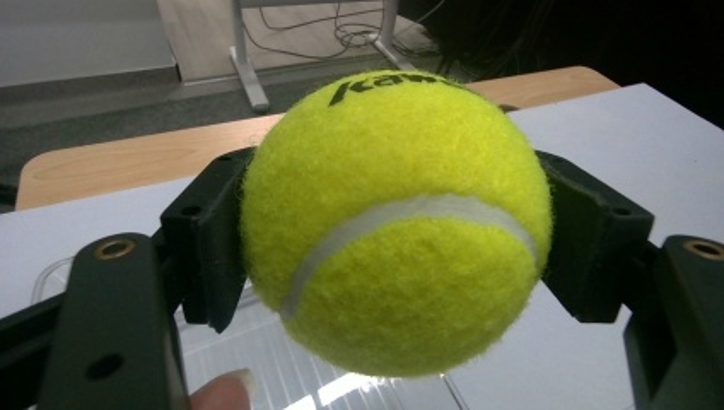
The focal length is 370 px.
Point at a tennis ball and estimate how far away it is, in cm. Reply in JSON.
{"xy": [395, 204], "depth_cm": 6.7}
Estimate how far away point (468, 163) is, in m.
0.069
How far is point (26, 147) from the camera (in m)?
1.233
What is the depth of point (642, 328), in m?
0.072
